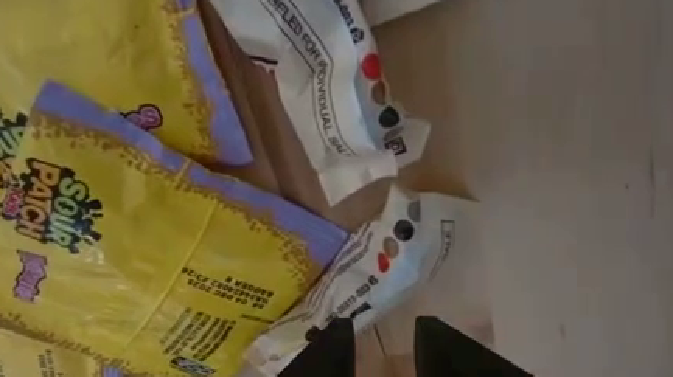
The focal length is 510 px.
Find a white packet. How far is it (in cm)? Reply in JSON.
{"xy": [392, 256], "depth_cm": 12.1}
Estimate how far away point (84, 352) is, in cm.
15.3
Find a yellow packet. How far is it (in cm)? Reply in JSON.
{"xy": [181, 256], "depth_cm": 12.8}
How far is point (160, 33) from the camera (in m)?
0.11
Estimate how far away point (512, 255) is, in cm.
13.2
